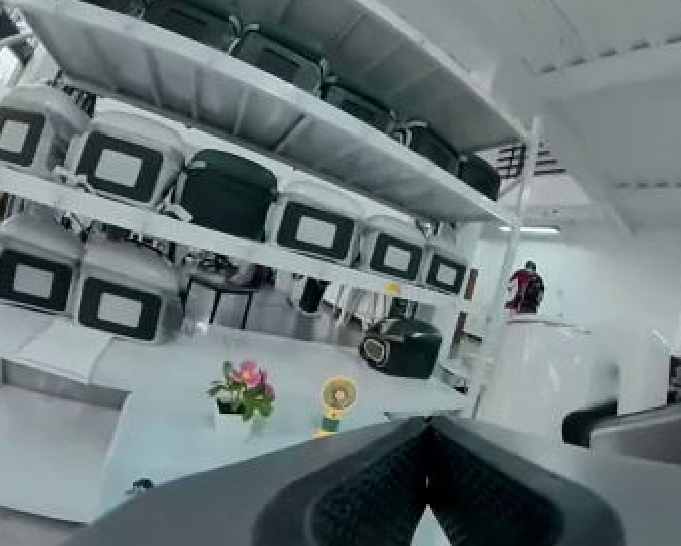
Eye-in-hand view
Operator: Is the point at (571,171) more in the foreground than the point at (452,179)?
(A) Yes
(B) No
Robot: (B)
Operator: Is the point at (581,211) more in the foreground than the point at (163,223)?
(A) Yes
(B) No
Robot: (B)
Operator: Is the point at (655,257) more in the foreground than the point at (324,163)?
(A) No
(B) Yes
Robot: (A)
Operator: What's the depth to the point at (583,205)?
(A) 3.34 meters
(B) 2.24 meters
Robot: (A)
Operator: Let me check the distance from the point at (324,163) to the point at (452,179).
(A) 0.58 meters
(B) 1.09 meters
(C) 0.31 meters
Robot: (A)
